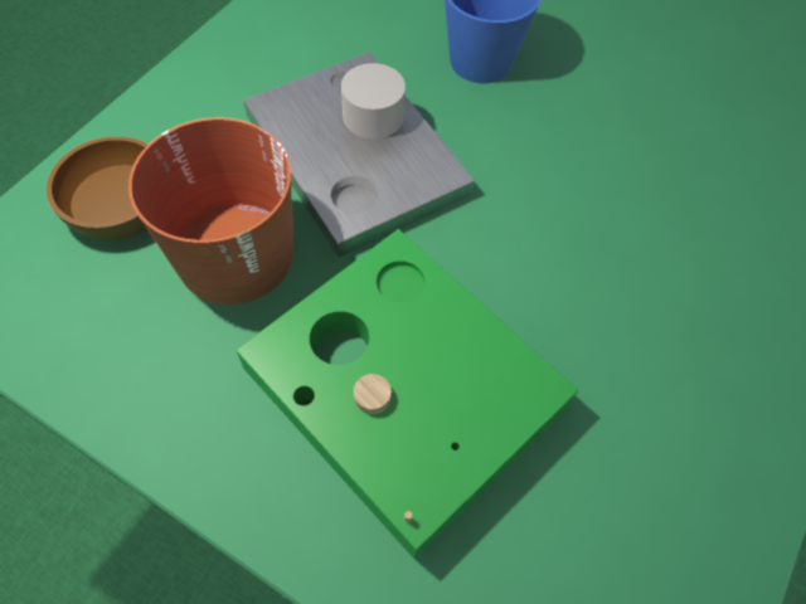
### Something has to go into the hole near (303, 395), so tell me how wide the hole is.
0.015 metres

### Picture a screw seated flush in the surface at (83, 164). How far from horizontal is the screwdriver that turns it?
15°

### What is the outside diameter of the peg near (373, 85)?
0.053 metres

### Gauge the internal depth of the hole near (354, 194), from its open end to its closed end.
0.011 metres

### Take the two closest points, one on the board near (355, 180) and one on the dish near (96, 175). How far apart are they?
0.087 metres

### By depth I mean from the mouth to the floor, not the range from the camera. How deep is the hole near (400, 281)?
0.006 metres

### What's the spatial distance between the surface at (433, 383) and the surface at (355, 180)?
0.198 metres

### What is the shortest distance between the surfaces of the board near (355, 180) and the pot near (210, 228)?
0.022 metres

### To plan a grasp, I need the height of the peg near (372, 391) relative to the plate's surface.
0.010 metres

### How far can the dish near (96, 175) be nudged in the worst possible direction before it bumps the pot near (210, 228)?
0.016 metres

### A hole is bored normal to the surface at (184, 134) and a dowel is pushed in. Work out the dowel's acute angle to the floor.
5°

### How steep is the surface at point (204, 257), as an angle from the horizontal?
85°

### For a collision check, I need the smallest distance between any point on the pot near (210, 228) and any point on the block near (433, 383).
0.035 metres

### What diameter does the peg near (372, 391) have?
0.024 metres

